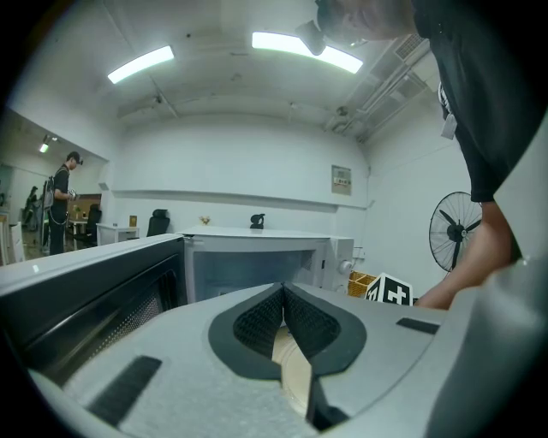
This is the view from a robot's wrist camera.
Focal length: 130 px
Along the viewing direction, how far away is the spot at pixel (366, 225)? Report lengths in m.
approximately 2.332 m

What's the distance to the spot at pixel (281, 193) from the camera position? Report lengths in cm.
approximately 214.8 cm

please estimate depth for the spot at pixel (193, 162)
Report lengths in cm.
approximately 196.0 cm

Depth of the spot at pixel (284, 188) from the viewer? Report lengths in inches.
approximately 84.8 in

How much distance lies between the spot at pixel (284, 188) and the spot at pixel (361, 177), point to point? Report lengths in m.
approximately 1.672 m

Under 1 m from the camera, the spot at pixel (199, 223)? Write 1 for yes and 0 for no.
0

